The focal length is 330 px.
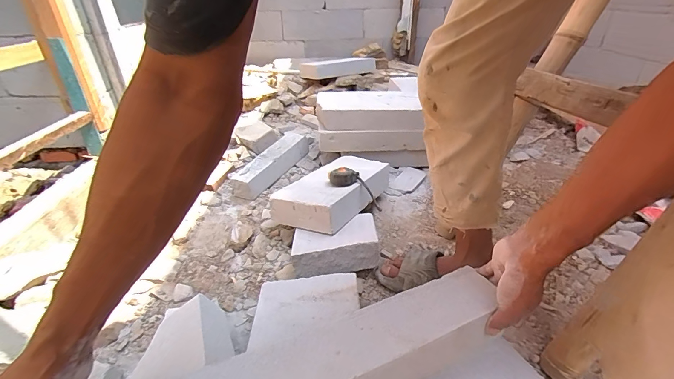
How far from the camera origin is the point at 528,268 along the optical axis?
384 mm

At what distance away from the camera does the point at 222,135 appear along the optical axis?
293mm

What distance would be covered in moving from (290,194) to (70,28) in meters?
1.07

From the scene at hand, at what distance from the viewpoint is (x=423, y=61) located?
1.617 feet

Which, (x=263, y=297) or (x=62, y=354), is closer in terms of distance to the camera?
(x=62, y=354)

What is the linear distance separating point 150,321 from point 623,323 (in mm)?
826

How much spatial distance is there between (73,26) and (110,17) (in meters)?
0.23

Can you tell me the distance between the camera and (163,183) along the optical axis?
0.27 meters

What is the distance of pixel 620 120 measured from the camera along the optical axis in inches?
11.77

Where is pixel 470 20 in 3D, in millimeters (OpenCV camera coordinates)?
(177, -224, 442)

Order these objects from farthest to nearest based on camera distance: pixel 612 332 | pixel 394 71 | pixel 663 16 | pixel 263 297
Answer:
pixel 394 71, pixel 663 16, pixel 263 297, pixel 612 332

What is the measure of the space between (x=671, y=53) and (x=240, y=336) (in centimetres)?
222.6

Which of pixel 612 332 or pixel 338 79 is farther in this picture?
pixel 338 79

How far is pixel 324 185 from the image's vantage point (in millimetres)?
945

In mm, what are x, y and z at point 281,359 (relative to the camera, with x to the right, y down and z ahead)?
(-64, 196, 385)

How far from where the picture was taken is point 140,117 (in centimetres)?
26.3

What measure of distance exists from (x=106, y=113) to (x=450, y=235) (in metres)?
1.37

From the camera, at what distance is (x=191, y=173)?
0.29 metres

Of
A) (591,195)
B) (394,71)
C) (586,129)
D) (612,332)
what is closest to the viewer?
(591,195)

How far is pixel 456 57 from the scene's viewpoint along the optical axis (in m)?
0.46

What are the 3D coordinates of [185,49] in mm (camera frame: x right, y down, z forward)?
(-103, -96, 229)

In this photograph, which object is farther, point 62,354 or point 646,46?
point 646,46

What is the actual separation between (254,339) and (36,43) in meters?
1.34
